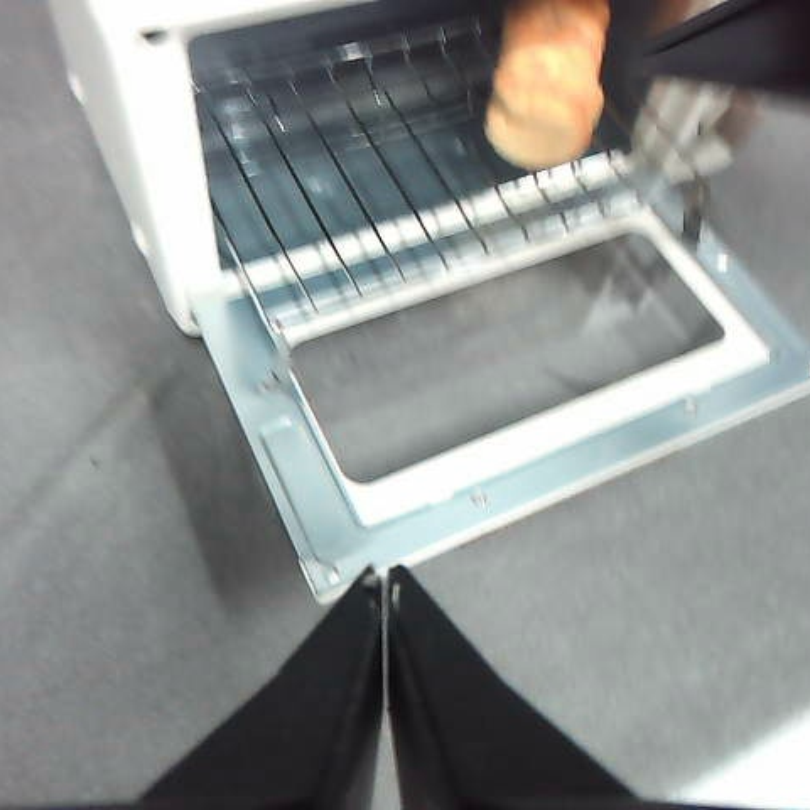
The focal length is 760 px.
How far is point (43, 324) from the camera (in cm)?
41.7
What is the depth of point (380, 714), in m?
0.109
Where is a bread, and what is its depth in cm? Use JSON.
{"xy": [547, 100], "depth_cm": 35.9}
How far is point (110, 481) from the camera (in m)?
0.376
